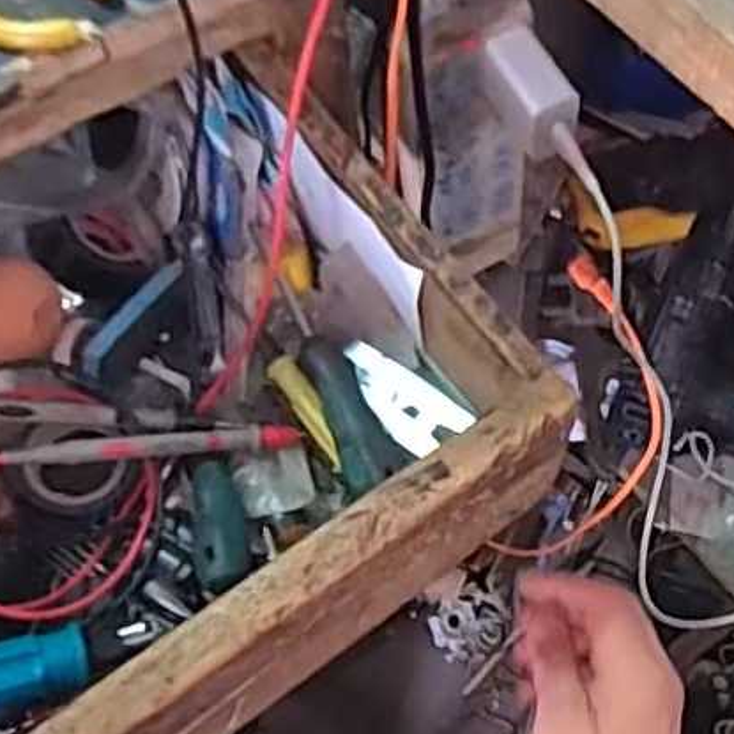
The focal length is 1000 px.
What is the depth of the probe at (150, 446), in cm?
44.8
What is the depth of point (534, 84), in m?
0.491
